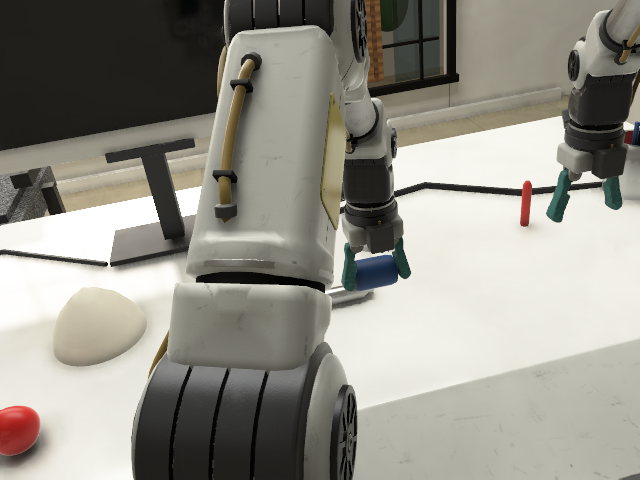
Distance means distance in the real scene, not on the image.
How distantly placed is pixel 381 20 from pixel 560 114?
132.4cm

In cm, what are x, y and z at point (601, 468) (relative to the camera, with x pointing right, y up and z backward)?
(19.2, -15.6, -39.7)

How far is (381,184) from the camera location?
70.6 cm

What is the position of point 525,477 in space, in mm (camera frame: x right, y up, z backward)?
(141, -163, -398)

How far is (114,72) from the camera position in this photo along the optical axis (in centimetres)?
110.1

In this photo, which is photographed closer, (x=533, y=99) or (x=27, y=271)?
(x=27, y=271)

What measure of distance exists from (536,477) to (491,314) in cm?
59.8

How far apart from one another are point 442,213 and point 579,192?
31.3 centimetres

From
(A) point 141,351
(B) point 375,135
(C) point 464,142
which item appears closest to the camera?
(B) point 375,135

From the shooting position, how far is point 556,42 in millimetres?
3867

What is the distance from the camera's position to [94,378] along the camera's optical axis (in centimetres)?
95.1

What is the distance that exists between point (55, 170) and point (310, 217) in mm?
3628

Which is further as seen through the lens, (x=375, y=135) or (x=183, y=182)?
(x=183, y=182)

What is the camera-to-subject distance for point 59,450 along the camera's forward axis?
828 millimetres

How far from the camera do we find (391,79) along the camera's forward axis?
16.073 ft

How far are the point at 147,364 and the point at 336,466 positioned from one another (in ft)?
2.464

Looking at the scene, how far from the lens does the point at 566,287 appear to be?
1016mm

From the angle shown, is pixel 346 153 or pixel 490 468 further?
pixel 346 153

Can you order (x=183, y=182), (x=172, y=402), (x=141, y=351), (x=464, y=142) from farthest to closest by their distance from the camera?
(x=183, y=182) > (x=464, y=142) > (x=141, y=351) > (x=172, y=402)

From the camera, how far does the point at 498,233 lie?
1.192m

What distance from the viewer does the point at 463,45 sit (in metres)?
3.734

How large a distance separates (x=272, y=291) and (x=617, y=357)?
33.8cm

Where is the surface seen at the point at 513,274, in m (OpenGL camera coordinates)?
(0.355, -0.063, -1.066)
